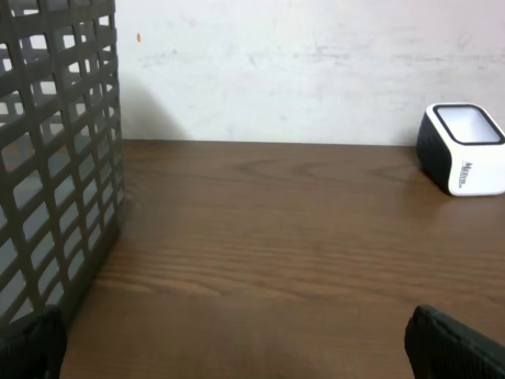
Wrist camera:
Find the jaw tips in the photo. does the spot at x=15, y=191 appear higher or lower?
Higher.
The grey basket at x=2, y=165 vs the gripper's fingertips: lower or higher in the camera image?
Higher.
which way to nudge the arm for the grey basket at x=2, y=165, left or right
Left.
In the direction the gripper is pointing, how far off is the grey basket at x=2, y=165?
~9.4 cm.
